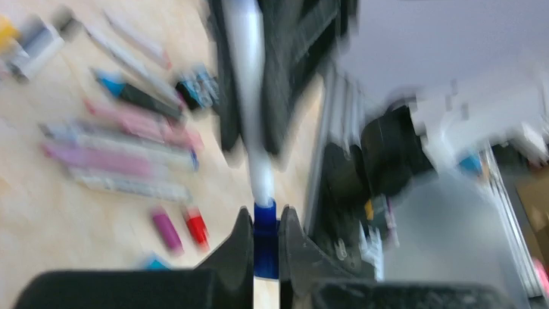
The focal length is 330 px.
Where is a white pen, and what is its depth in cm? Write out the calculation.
Location: (148, 46)
Edge pixels: (103, 11), (171, 64)
Apparent span = √((171 - 103)² + (64 - 11)²) = 86 px
True span ≈ 9.8 cm
Depth = focal length × true span / apparent span = 330 × 9.8 / 86 = 37.6 cm
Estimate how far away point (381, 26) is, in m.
0.582
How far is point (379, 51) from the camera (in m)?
0.616
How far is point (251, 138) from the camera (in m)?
0.112
